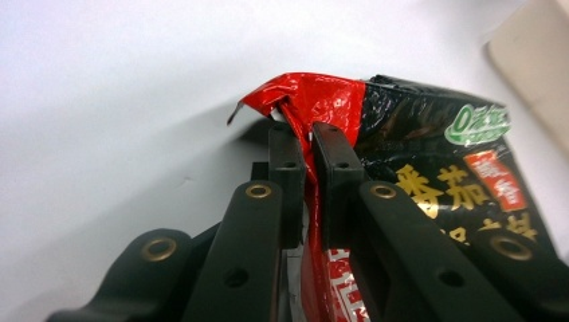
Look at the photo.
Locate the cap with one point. No cap in view.
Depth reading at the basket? Not in this picture.
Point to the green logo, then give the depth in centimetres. (477, 125), 13.7 centimetres
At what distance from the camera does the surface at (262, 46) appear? 15.1 centimetres.
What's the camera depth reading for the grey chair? Not in the image.
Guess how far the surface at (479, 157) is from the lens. 13.9 centimetres.
